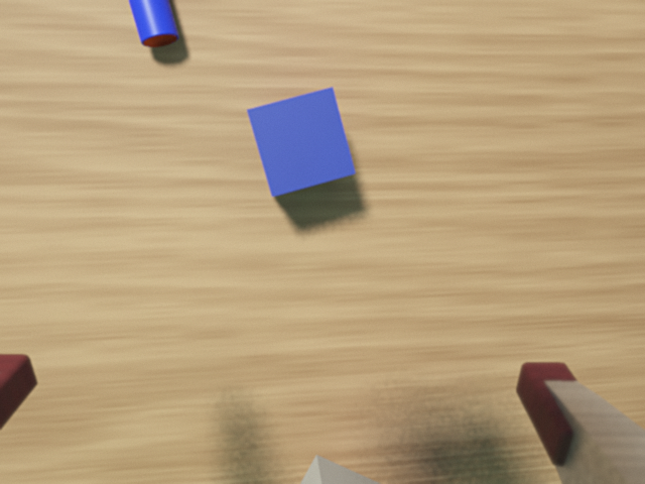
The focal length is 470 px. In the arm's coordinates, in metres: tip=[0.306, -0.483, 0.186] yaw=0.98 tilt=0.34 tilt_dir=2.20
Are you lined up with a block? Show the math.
Block: pixel (301, 141)
Where the gripper would land: (272, 272)
Offset right in the picture ≈ 0.010 m
Offset up in the picture ≈ 0.053 m
Picture right, in the arm's axes = (cos(yaw), sin(yaw)) = (cos(0.98), sin(0.98)) = (0.557, 0.830)
Picture up, in the arm's axes = (-sin(yaw), cos(yaw)) = (-0.830, 0.557)
Move = offset right × picture right + offset up × picture up = 0.010 × (0.557, 0.830) + 0.053 × (-0.830, 0.557) = (-0.038, 0.038) m
Target = tip + move = (0.306, -0.483) + (-0.038, 0.038) = (0.268, -0.445) m
Length of the move = √((-0.038)² + 0.038²) = 0.054 m
Lined up (within 0.02 m)? 0.054 ≥ 0.02, so no
